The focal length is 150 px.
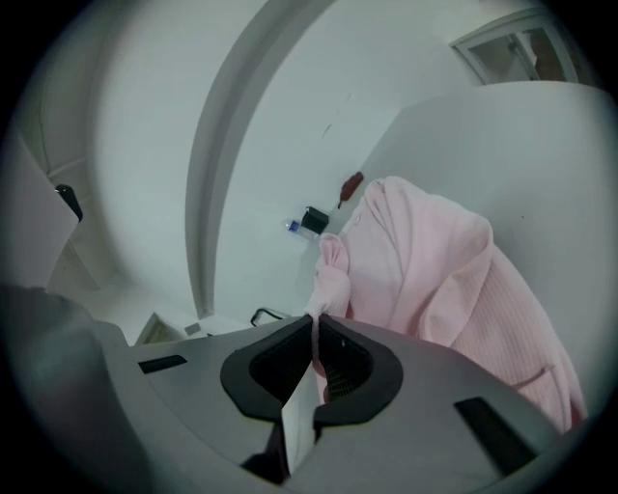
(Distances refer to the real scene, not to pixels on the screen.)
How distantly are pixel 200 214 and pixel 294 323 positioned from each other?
3.460 feet

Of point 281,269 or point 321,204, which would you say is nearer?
point 321,204

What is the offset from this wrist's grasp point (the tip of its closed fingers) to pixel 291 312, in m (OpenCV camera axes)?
(-0.242, 0.615, 1.288)

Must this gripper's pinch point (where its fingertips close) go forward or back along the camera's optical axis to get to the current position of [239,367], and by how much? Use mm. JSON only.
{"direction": "back", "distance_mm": 59}

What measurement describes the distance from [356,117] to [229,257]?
3.877ft

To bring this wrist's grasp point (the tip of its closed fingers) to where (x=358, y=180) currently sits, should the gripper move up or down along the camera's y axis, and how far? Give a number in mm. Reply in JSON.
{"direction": "up", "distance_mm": 332}

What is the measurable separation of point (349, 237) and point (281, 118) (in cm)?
61.7

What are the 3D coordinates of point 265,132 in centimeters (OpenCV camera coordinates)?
(-23.8, -53.4, 56.2)

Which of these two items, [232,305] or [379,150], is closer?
[379,150]

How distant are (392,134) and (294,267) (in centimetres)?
95.3

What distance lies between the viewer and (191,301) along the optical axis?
1.21 m

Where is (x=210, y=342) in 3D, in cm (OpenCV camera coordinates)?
(-5.8, 5.3, 6.1)

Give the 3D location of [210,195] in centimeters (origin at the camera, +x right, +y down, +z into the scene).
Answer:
(-63.1, -30.8, 74.3)

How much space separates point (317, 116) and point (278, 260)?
0.88 metres

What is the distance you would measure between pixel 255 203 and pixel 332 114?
59.5cm

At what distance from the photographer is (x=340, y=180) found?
0.69 meters

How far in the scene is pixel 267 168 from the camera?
0.66m

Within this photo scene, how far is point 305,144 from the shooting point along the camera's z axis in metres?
0.59

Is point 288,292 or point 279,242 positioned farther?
point 288,292

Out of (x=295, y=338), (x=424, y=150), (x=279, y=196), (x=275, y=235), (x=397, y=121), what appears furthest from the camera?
(x=275, y=235)

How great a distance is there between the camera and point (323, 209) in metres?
0.79

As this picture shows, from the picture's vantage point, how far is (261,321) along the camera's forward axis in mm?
1541

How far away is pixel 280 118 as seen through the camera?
52.5 centimetres

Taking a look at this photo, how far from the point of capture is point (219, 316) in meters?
1.62

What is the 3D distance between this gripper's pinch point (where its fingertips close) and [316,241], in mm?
689

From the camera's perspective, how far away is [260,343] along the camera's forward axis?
65 millimetres

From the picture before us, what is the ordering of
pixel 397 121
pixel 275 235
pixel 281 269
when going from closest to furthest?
pixel 397 121 → pixel 275 235 → pixel 281 269
